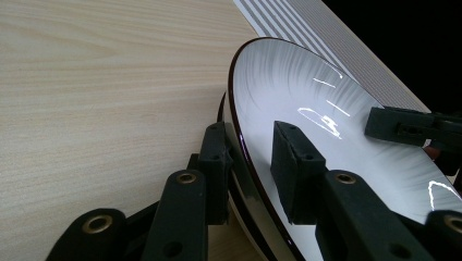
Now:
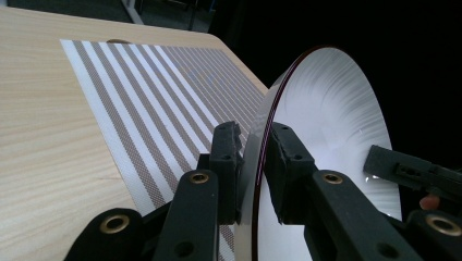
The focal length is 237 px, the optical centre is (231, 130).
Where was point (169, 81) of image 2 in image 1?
out of view
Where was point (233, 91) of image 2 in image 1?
[317, 14]
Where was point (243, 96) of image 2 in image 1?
[325, 19]
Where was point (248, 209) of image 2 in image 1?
on the gripper
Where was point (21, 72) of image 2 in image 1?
out of view
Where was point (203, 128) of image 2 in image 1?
[300, 27]
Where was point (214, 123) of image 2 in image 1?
[307, 27]
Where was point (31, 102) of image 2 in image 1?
out of view
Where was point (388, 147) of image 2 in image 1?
moved
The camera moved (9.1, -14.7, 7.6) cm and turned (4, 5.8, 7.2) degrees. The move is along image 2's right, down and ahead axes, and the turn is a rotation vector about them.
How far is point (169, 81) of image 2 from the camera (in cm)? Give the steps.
In image 1: out of view, so can't triangulate
Depth ≈ 36.4 cm
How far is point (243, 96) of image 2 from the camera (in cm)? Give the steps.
In image 1: (325, 19)
Lens distortion: small
Without the rotation = (325, 19) rotated by (-4, -5.8, -7.2) degrees = (283, 33)
Shift in y = 33 - 96 = -63 px
Pixels from centre = 33 - 130 = -97 px
Depth = (focal length * move down - pixels from centre * move ahead) / shift = (237 * (-14.7) - (-97) * 7.6) / (-63) = (-3483.9 - (-737.2)) / (-63) = -2746.7 / (-63) = 43.6 cm
